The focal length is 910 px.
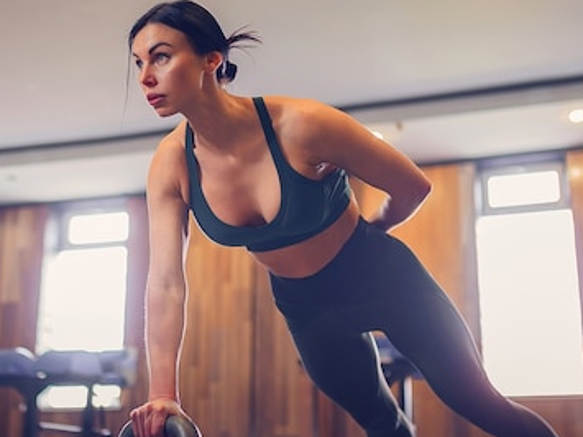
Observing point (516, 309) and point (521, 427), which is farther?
point (516, 309)

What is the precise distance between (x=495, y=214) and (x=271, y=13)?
95.7 inches

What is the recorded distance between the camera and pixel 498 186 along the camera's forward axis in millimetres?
6327

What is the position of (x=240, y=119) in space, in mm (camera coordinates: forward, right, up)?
(1800, -101, 196)

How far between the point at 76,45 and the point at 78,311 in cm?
268

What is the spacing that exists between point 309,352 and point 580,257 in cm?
432

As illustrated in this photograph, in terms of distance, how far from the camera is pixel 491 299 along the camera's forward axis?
609 centimetres

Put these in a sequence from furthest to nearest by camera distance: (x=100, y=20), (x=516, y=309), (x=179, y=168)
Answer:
(x=516, y=309), (x=100, y=20), (x=179, y=168)

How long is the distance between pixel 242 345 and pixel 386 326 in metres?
4.46

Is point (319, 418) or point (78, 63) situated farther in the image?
point (319, 418)

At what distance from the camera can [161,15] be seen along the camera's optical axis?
5.55ft

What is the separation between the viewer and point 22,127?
19.8 ft

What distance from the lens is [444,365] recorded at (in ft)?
6.38

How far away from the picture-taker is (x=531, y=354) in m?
5.93

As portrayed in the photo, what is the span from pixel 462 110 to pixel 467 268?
3.69 ft

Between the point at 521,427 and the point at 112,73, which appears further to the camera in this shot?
the point at 112,73

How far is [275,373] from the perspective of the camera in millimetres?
6237

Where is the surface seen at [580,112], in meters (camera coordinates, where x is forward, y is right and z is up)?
(5.52, 1.72, 0.63)

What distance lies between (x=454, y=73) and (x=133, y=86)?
1855 millimetres

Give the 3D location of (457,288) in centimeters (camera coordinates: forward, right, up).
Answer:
(601, 108, -46)

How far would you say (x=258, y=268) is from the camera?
6.50m

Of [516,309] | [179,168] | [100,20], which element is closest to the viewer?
[179,168]

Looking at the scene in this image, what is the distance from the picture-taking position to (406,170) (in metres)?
1.92
